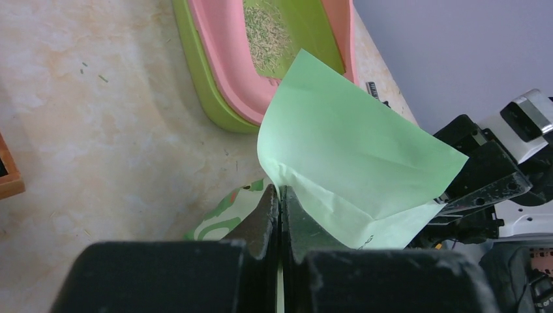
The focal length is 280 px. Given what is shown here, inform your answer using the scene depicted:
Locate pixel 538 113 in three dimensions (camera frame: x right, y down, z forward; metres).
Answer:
(0.244, -0.040, 0.264)

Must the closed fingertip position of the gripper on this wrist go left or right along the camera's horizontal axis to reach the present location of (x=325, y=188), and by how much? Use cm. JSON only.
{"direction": "right", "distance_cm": 2.1}

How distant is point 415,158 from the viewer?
0.123m

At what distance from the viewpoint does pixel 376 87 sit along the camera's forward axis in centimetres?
72.3

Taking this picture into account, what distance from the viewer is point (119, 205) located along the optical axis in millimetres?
303

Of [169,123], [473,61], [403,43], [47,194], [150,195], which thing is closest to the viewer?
[47,194]

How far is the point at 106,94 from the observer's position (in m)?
0.329

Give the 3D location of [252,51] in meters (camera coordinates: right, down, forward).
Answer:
(-0.049, -0.180, 0.483)

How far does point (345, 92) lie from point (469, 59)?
2.605 feet

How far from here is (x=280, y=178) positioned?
133 millimetres

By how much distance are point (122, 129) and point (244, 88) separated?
152 mm

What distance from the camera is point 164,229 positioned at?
32.3 cm

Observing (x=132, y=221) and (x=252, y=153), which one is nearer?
(x=132, y=221)

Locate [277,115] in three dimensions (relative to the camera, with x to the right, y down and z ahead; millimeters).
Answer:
(-2, -18, 125)

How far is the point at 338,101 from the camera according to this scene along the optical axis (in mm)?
120

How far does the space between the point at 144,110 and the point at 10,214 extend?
16.5 centimetres

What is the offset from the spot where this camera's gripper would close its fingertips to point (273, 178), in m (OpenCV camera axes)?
(-0.004, -0.009, -0.016)

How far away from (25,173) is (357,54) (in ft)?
2.250

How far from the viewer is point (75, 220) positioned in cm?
27.7

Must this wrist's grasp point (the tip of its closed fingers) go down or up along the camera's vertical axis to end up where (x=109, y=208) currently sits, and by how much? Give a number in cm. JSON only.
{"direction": "down", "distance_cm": 3.6}

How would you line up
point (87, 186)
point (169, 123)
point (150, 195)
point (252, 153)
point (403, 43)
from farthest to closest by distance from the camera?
point (403, 43) → point (252, 153) → point (169, 123) → point (150, 195) → point (87, 186)

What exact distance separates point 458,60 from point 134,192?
0.820 meters

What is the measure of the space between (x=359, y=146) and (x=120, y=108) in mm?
313

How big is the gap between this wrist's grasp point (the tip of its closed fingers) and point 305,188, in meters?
0.020

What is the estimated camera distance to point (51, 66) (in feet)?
0.998

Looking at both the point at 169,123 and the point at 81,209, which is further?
the point at 169,123

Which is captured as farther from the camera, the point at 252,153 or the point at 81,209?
the point at 252,153
